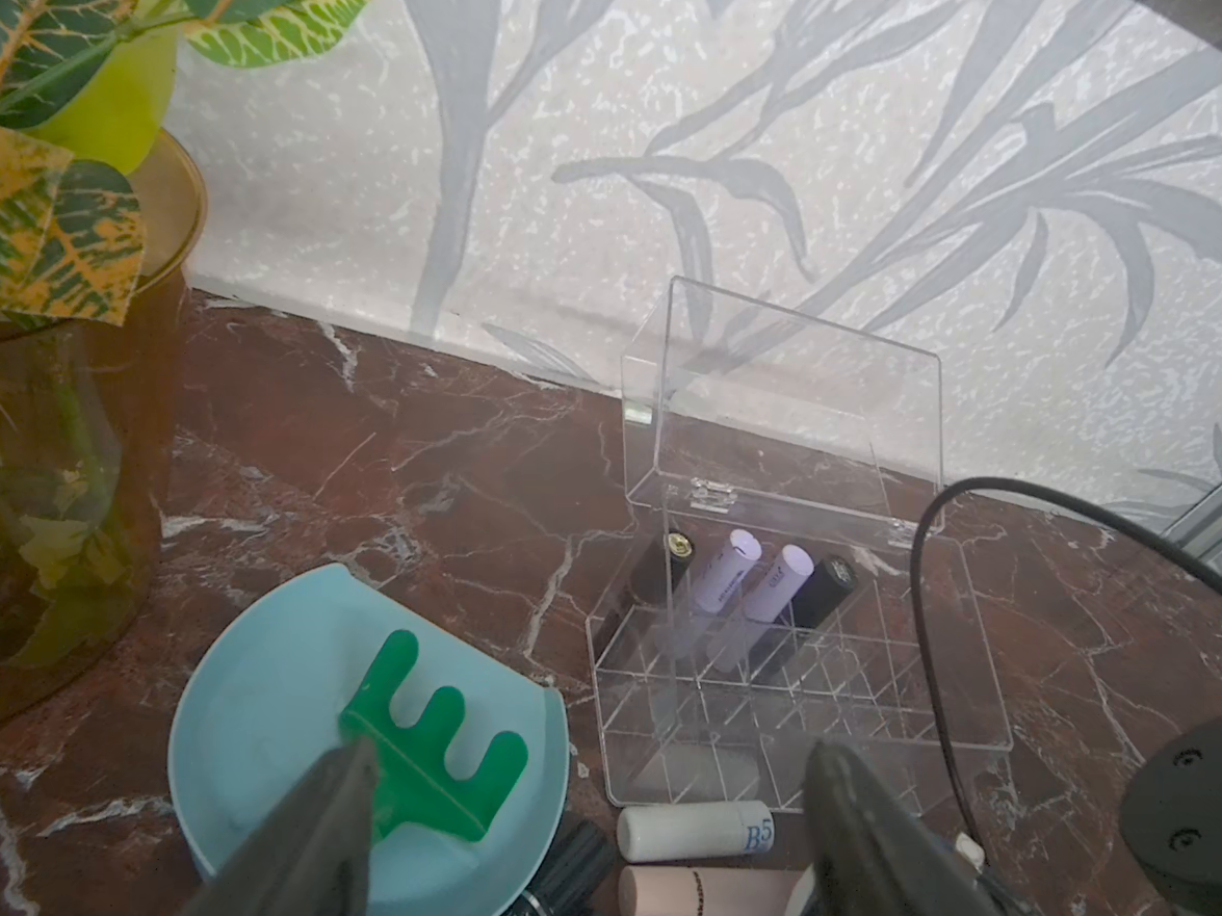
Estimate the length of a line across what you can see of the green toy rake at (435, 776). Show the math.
True size ≈ 7.1 cm
Opposite edges: (354, 697), (489, 828)
Size in pixels = √((489 − 354)² + (828 − 697)²) = 188 px
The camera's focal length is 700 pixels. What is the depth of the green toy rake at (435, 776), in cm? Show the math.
Depth = focal length × true size ÷ size in pixels = 700 × 7.1 ÷ 188 = 26.4 cm
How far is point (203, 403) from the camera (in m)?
0.38
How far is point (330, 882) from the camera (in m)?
0.08
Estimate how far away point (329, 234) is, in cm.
47.7
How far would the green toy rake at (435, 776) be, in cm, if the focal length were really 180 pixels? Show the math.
Depth = focal length × true size ÷ size in pixels = 180 × 7.1 ÷ 188 = 6.8 cm
